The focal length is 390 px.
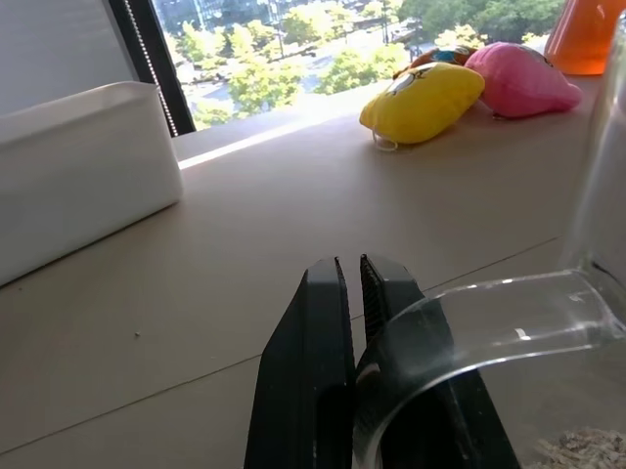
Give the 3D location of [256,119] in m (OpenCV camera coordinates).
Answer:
(-0.070, -0.143, 0.479)

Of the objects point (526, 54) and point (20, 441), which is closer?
point (20, 441)

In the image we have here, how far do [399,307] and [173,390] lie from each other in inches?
4.62

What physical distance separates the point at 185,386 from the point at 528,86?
1.080 ft

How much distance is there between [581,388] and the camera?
0.374 ft

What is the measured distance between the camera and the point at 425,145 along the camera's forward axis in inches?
12.89

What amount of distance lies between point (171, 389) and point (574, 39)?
17.94 inches

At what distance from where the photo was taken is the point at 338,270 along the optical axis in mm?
86

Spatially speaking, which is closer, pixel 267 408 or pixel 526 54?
pixel 267 408

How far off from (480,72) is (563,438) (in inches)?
11.79

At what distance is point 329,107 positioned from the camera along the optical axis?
1.504ft

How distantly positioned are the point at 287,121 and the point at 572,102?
0.274 metres

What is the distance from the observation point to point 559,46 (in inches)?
15.27

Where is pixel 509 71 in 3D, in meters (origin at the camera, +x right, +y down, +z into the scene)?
(0.157, -0.133, 0.314)

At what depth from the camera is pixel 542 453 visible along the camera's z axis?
0.349 ft

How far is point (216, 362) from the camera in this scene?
0.162 m

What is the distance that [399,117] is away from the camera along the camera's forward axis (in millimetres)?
310

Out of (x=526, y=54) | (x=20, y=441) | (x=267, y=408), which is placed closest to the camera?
(x=267, y=408)

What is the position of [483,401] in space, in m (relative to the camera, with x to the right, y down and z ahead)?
(0.026, 0.026, 0.061)

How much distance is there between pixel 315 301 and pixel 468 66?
340 millimetres

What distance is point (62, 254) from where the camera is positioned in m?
0.260

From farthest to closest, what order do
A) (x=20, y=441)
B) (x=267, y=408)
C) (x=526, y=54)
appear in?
1. (x=526, y=54)
2. (x=20, y=441)
3. (x=267, y=408)
